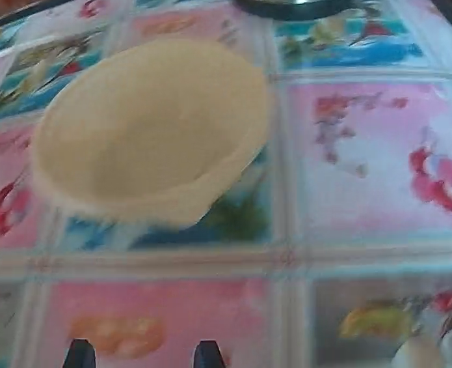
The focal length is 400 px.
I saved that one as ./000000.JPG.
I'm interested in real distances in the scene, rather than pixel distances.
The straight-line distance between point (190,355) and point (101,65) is 197 millimetres.
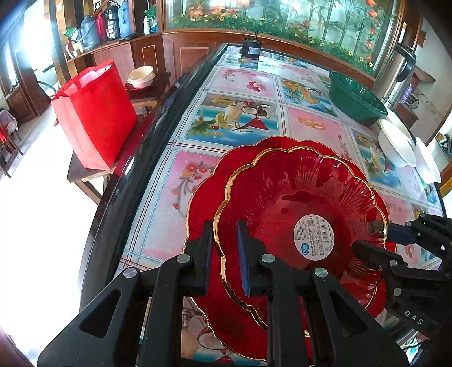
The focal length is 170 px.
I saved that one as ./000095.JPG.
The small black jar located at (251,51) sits 406 millimetres from the camera.
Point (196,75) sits 315 millimetres from the camera.
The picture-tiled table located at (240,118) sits 244 millimetres from the camera.
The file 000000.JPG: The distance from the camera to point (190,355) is 179 millimetres.
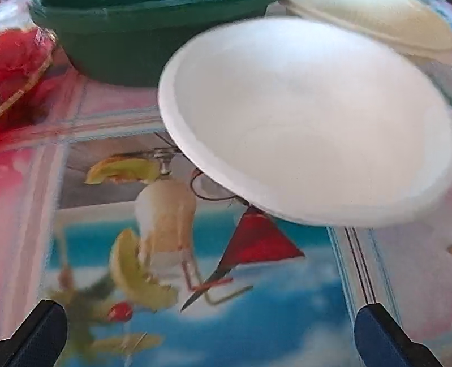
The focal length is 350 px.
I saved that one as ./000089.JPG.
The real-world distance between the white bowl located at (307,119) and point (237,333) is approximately 116 millimetres.
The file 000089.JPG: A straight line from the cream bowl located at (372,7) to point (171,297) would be 286 millimetres long.
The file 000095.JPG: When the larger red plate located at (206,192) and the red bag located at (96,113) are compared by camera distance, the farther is the red bag.
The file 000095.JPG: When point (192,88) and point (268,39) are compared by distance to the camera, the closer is point (192,88).
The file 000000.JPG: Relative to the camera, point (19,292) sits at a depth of 214 millimetres.
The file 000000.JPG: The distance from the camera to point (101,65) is 261 millimetres.
